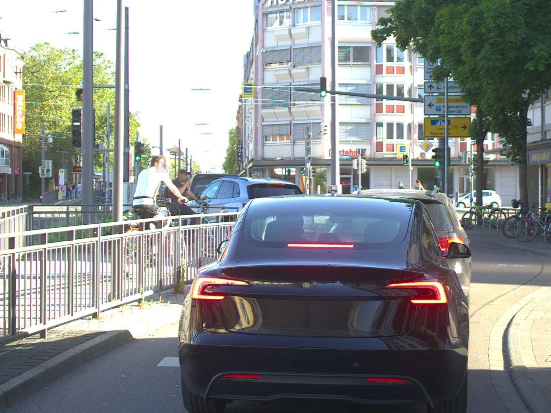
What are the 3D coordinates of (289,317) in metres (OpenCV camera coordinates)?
(0.08, 0.64, 6.88)

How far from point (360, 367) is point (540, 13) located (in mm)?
25336

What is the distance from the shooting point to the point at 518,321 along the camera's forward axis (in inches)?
524

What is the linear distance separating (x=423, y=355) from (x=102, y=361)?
3.89 metres

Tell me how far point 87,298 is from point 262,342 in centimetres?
456

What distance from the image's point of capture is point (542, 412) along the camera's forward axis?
316 inches

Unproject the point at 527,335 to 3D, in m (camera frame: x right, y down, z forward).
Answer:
(2.54, 1.29, 11.90)

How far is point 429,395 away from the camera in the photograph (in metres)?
6.84

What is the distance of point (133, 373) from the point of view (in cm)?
948

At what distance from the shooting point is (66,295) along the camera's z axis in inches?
420

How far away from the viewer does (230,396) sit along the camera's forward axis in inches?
274

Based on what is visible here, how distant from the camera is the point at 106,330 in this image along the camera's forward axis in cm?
1118

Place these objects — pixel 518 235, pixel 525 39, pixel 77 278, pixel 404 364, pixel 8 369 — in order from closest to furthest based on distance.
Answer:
1. pixel 404 364
2. pixel 8 369
3. pixel 77 278
4. pixel 525 39
5. pixel 518 235

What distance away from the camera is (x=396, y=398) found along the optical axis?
6810 mm

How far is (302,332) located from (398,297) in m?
0.62

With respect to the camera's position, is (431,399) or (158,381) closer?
(431,399)

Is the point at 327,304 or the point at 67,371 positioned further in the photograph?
the point at 67,371

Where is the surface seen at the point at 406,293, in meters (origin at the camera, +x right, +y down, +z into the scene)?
(0.77, 0.51, 6.96)

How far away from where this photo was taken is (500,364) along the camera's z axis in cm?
1028

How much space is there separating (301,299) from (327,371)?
439 mm

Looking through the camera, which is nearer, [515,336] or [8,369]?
[8,369]

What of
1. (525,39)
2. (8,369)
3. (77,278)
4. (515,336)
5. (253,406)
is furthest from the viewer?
(525,39)

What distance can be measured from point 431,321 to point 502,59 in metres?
21.8
